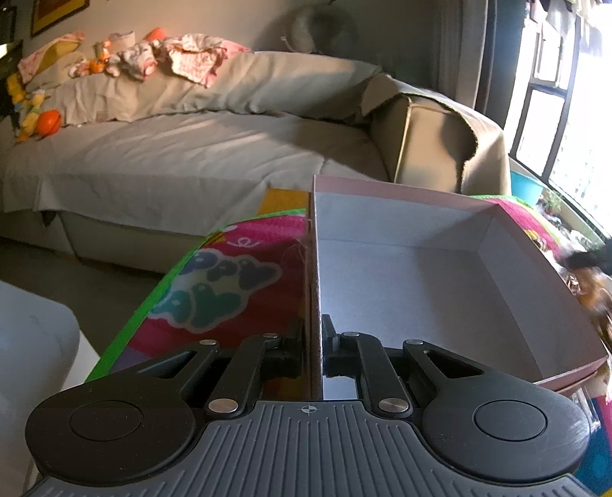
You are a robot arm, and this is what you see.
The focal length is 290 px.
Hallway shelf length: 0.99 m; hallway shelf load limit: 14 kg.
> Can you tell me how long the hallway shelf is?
The hallway shelf is 0.99 m long.
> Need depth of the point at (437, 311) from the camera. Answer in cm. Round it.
Approximately 21 centimeters.
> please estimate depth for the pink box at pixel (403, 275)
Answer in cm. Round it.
About 24 centimeters.
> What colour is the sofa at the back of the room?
The sofa is beige-grey.
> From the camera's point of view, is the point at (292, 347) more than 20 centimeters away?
no
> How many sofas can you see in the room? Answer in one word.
One
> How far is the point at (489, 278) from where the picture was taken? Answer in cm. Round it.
Around 24 centimeters.
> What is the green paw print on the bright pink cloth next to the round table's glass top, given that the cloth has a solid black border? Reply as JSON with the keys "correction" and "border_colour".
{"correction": "The cloth's border is not black, and no round glass table top is visible.", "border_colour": "green"}
